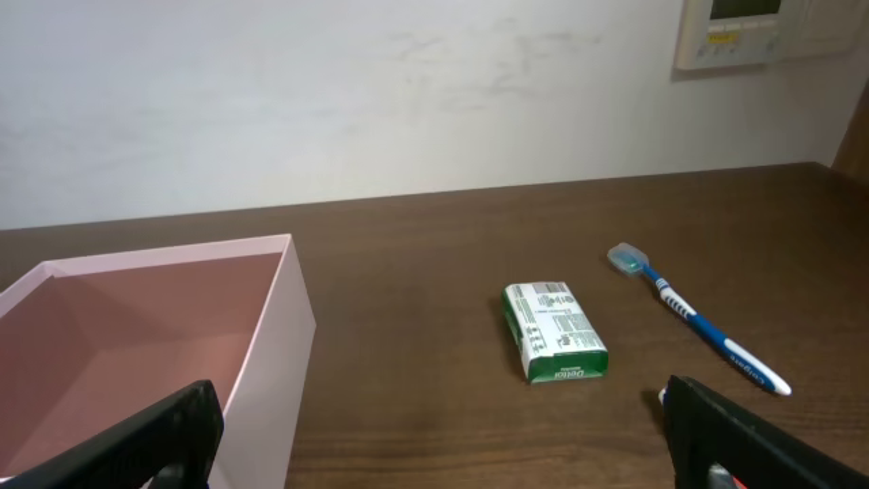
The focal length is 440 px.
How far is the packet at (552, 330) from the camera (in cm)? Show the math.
Real span ~ 5.7 cm
Opposite edges: (517, 343), (587, 319)
Span in pixels = sqrt((587 - 517)**2 + (343 - 319)**2) = 74 px
Depth = focal length * real span / span in pixels = 440 * 5.7 / 74 = 33.9 cm
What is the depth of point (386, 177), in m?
0.619
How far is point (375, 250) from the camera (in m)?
0.500
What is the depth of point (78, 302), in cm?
35.0
